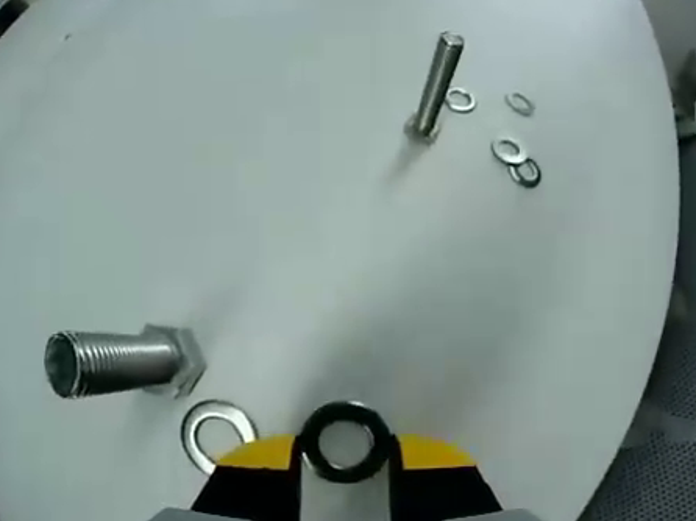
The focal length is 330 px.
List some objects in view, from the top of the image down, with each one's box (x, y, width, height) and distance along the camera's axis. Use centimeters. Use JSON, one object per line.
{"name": "silver metal washer", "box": [445, 87, 31, 27], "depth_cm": 14.8}
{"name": "silver metal washer", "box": [504, 92, 31, 25], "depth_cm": 14.9}
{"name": "silver metal washer", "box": [492, 136, 37, 31], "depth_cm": 14.3}
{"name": "silver metal washer", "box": [509, 158, 33, 31], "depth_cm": 14.1}
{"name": "silver metal washer", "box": [181, 399, 76, 75], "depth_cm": 12.6}

